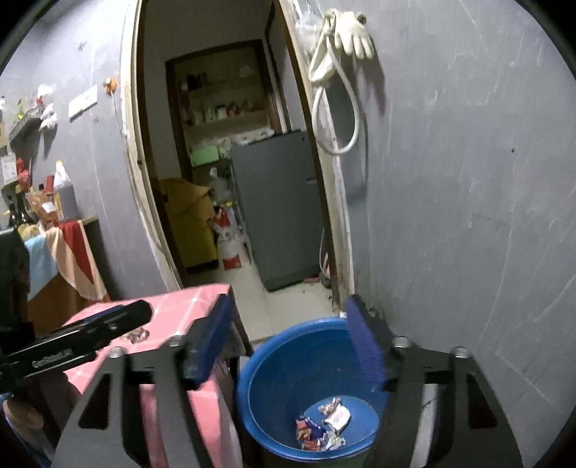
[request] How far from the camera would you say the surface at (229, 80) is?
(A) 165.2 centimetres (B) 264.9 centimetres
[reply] (A)
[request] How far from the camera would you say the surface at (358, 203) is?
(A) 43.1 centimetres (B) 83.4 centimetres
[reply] (B)
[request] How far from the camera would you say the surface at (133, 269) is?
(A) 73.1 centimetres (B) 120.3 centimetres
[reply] (A)
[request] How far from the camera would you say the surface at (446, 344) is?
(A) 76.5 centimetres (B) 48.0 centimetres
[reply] (B)
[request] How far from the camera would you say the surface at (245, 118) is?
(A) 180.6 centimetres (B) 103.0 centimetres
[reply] (A)
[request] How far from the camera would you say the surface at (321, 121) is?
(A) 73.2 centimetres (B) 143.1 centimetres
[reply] (A)
